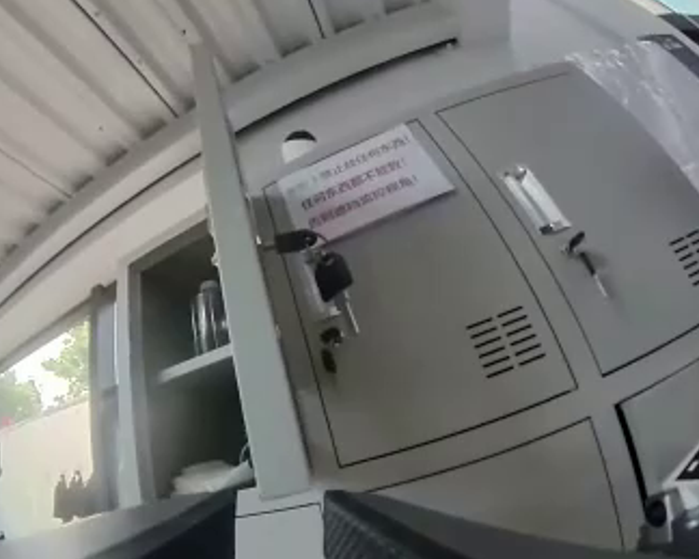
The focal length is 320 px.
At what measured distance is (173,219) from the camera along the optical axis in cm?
140.9

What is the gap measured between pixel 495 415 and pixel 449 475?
7.5 cm

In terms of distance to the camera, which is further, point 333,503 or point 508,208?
point 508,208

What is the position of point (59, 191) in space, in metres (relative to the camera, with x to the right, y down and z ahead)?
(-1.436, -0.525, 1.266)

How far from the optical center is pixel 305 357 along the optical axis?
1.218ft

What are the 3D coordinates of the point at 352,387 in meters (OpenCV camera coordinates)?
(0.006, 0.117, 0.344)

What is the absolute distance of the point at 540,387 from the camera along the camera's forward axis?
30.8 cm

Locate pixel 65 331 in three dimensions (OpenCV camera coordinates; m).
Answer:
(-1.718, 0.262, 1.509)

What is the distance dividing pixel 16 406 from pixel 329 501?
2.640m

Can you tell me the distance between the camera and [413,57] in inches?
52.06

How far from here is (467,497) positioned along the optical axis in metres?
0.273

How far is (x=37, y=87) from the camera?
2.890 ft

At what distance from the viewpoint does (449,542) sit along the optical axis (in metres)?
0.064

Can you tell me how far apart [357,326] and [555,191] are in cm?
30.6

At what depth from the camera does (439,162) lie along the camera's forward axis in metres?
0.453

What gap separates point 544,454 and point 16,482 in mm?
2598

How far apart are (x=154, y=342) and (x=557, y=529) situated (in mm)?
620

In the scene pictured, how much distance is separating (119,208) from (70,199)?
356 mm

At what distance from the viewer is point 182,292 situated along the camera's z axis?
2.032 feet

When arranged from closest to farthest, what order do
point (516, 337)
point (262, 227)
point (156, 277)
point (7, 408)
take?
point (516, 337), point (262, 227), point (156, 277), point (7, 408)

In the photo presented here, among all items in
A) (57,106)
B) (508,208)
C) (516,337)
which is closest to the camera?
(516,337)

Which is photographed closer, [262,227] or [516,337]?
[516,337]

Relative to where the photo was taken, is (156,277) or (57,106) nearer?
(156,277)
